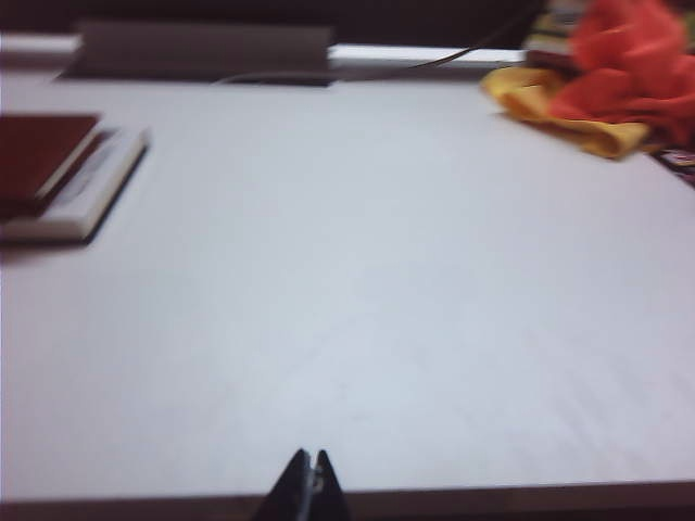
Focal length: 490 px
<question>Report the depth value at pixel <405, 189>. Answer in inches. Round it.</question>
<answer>18 inches</answer>
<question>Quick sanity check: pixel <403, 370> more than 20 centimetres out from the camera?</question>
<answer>Yes</answer>
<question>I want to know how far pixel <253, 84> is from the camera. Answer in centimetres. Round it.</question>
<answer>68 centimetres</answer>
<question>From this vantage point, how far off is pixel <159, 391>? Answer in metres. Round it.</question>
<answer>0.28 metres</answer>
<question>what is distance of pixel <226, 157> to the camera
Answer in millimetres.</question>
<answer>504 millimetres</answer>
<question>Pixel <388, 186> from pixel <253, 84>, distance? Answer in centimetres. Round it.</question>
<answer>32 centimetres</answer>
